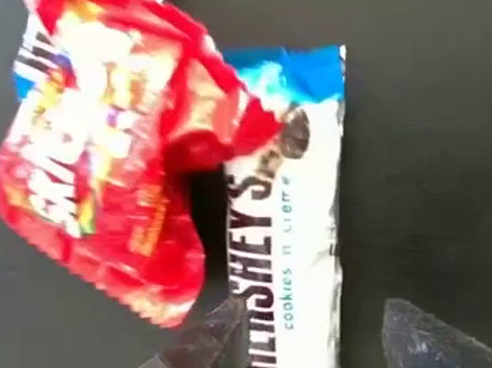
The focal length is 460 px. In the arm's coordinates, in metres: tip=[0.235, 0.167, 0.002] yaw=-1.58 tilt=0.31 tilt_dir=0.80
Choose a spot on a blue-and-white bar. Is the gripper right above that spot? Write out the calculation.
Blue-and-white bar: at (291, 227)
Where the gripper would land: (325, 315)
Offset right in the picture ~ -0.008 m
Offset up in the picture ~ 0.023 m
Picture right, in the arm's axes = (cos(yaw), sin(yaw)) = (cos(-1.58), sin(-1.58)) = (-0.009, -1.000)
Picture up, in the arm's axes = (-sin(yaw), cos(yaw)) = (1.000, -0.009)
Move = offset right * picture right + offset up * picture up = -0.008 * (-0.009, -1.000) + 0.023 * (1.000, -0.009) = (0.023, 0.008) m
New position = tip + move = (0.235, 0.167) + (0.023, 0.008) = (0.258, 0.175) m
Length of the move = sqrt(0.023**2 + 0.008**2) = 0.024 m
Lined up (within 0.02 m)? 0.024 >= 0.02, so no
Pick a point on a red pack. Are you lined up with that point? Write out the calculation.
Red pack: at (100, 169)
Where the gripper would land: (325, 315)
Offset right in the picture ~ -0.049 m
Offset up in the picture ~ 0.037 m
Picture right, in the arm's axes = (cos(yaw), sin(yaw)) = (cos(-1.58), sin(-1.58)) = (-0.009, -1.000)
Picture up, in the arm's axes = (-sin(yaw), cos(yaw)) = (1.000, -0.009)
Move = offset right * picture right + offset up * picture up = -0.049 * (-0.009, -1.000) + 0.037 * (1.000, -0.009) = (0.037, 0.049) m
New position = tip + move = (0.235, 0.167) + (0.037, 0.049) = (0.272, 0.216) m
Length of the move = sqrt(0.037**2 + 0.049**2) = 0.061 m
Lined up (within 0.02 m)? 0.061 >= 0.02, so no
